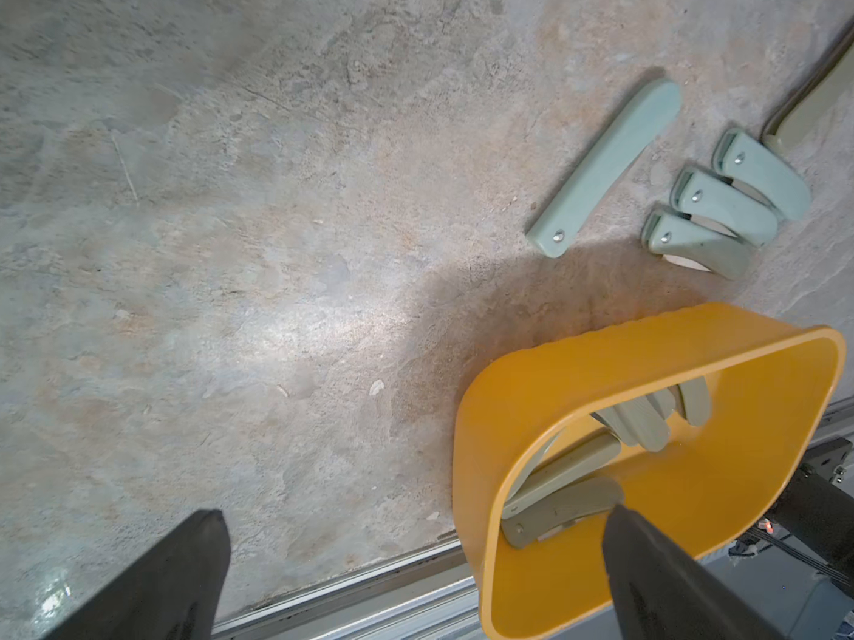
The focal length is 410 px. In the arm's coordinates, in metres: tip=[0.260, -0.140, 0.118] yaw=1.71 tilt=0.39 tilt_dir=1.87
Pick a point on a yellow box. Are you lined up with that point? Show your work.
Yellow box: at (703, 486)
Spot straight below the gripper: (329, 318)
Gap right in the picture ~ 0.255 m
Gap up in the picture ~ -0.161 m
Picture right, in the arm's axes = (cos(yaw), sin(yaw)) = (cos(1.71), sin(1.71)) = (-0.139, 0.990)
Picture up, in the arm's axes = (-sin(yaw), cos(yaw)) = (-0.990, -0.139)
Move = gap right * picture right + gap up * picture up = 0.255 * (-0.139, 0.990) + (-0.161) * (-0.990, -0.139) = (0.124, 0.275) m
Target = tip + move = (0.260, -0.140) + (0.124, 0.275) = (0.384, 0.135) m
Distance to move = sqrt(0.124**2 + 0.275**2) = 0.302 m
Lined up (within 0.02 m)? 0.302 >= 0.02, so no
